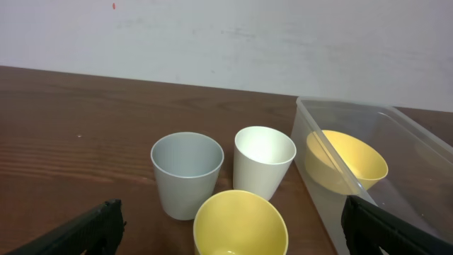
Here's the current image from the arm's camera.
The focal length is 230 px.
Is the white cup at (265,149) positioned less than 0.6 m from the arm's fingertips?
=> Yes
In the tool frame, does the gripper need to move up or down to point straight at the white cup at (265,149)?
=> down
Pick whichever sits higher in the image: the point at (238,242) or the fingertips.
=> The fingertips
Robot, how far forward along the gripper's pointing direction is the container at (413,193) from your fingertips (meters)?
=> 0.195
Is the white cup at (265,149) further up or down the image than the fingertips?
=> Up
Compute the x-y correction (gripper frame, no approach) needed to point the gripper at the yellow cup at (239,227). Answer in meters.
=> right 0.012, then down 0.115
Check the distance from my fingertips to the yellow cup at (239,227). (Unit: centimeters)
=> 14.6
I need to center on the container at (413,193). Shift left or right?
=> right
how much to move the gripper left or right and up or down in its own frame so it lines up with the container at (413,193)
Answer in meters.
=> right 0.279, then down 0.168
